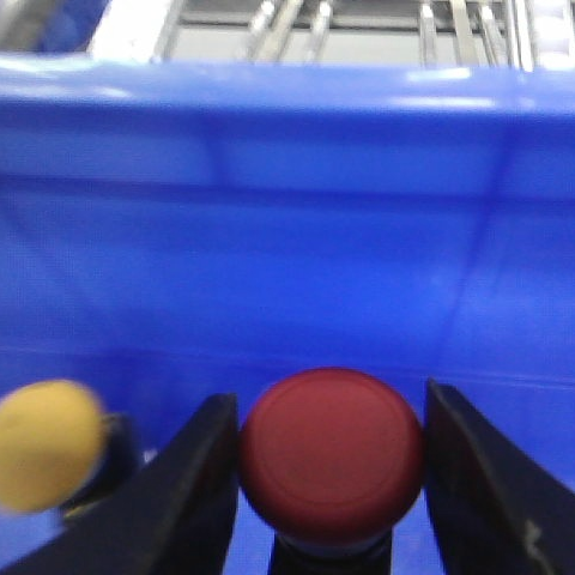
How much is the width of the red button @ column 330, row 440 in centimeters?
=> Approximately 3.1cm.
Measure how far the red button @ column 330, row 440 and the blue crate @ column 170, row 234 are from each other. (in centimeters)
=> Approximately 10.3cm.
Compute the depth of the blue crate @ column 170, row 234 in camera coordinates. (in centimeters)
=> Approximately 18.3cm.
